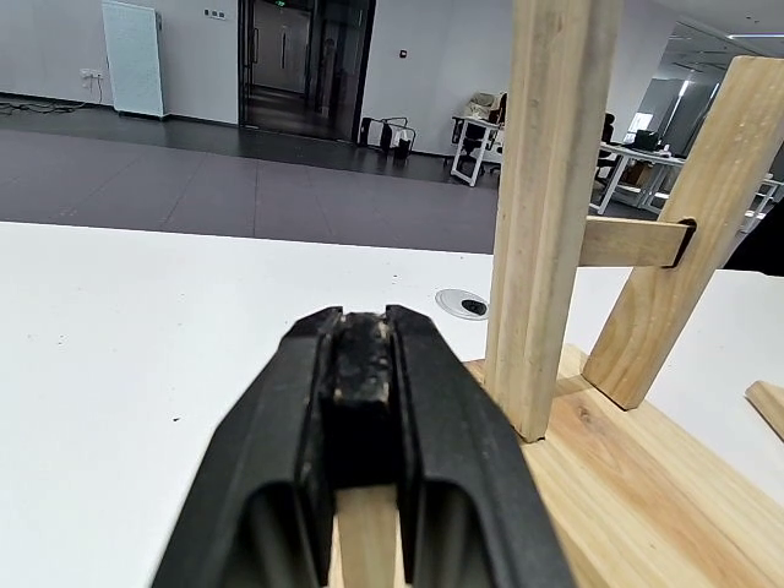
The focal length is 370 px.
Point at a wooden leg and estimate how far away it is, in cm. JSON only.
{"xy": [565, 37], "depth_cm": 12.7}
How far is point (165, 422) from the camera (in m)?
0.199
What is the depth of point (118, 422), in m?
0.193
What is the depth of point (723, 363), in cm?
37.8
